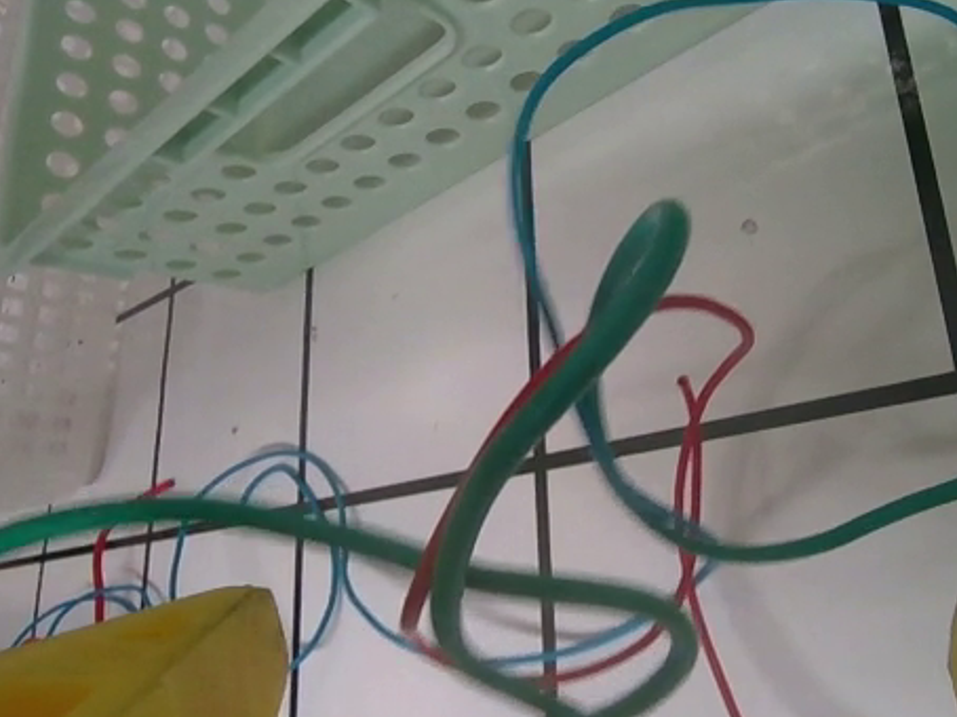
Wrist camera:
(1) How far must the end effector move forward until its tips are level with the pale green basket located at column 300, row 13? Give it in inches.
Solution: 3.5 in
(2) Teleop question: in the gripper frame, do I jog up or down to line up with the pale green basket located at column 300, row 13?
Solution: Up
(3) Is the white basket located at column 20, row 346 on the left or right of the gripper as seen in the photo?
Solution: Left
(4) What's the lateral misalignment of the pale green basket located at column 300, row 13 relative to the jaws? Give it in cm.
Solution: Left: 5.6 cm
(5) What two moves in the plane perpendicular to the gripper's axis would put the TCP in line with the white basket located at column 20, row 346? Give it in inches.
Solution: Left: 8.9 in, down: 3.1 in
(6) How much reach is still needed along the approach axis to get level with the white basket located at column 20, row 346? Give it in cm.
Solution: 21.2 cm
